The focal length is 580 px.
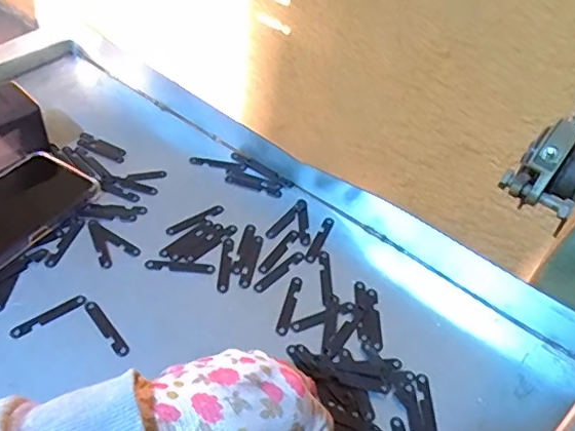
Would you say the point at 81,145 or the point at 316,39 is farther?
the point at 316,39

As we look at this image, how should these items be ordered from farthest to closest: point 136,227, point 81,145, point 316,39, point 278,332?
point 316,39 > point 81,145 > point 136,227 > point 278,332

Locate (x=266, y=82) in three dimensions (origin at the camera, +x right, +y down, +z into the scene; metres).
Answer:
(-0.056, -0.351, 1.523)

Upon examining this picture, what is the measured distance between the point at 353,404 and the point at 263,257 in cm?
13.2

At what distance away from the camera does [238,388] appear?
276 millimetres

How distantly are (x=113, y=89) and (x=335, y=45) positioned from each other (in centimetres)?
82.1

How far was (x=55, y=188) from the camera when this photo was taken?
1.773 feet

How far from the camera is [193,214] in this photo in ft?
1.547

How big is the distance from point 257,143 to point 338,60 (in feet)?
2.868

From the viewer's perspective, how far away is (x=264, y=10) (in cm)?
136.1

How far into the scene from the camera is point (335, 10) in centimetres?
126.7

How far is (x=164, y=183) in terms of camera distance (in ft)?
1.648

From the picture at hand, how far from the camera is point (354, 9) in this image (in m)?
1.219

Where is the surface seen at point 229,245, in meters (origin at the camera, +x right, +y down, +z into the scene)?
(-0.046, 0.024, 0.453)

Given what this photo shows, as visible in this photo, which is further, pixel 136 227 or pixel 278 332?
pixel 136 227

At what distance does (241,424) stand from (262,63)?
1319 mm

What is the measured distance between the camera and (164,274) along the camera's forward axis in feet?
1.411

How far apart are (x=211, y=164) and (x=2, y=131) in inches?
6.81

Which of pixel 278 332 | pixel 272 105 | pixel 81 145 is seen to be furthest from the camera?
pixel 272 105

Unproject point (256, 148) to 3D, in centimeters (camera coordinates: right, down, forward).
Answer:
(-2.8, -6.1, 52.5)

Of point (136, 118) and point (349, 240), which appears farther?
point (136, 118)

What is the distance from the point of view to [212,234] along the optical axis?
0.458 m

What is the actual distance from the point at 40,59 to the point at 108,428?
0.468 m
